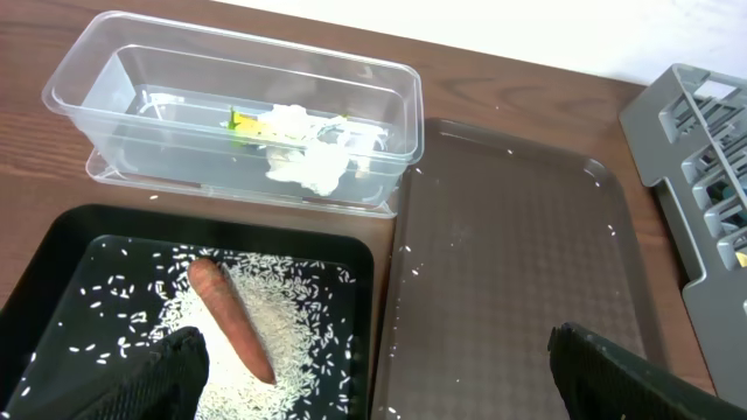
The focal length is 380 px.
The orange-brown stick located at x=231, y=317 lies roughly 251 mm from the fingertips.
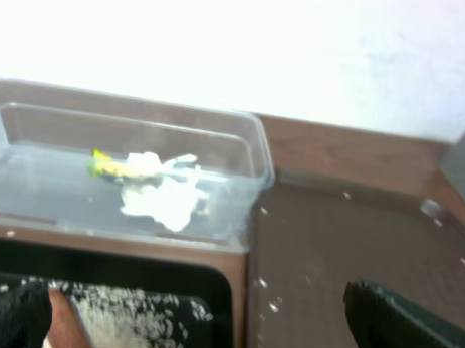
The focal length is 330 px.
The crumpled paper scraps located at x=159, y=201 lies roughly 242 mm from the fingertips.
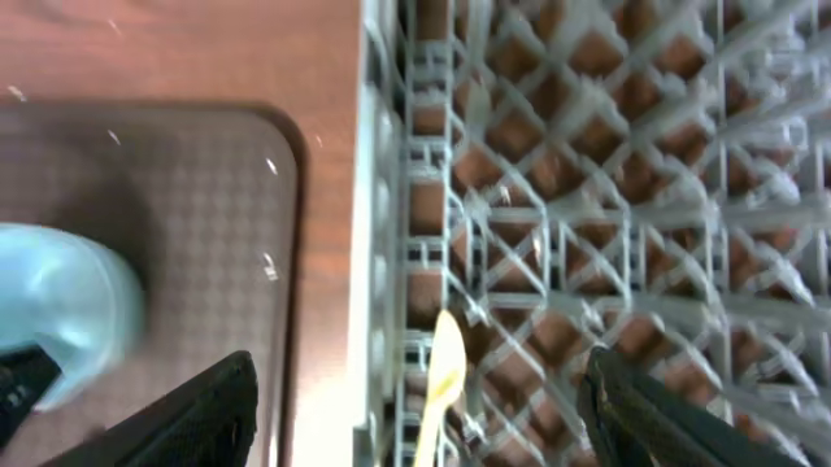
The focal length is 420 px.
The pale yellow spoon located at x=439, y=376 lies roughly 180 mm from the fingertips.
